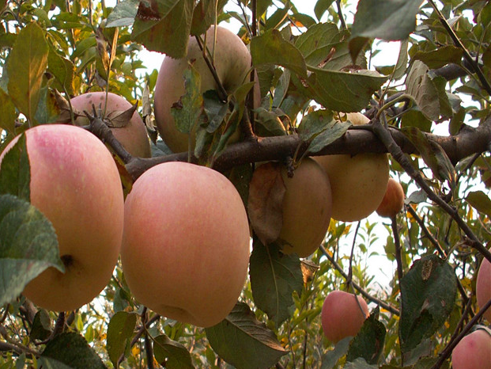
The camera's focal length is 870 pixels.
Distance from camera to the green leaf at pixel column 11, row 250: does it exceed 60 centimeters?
no
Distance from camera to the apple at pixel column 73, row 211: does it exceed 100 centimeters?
no
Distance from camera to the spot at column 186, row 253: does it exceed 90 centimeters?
no
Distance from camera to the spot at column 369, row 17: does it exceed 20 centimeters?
yes
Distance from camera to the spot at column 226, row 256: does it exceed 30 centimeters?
yes
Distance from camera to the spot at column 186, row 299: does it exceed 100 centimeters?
no
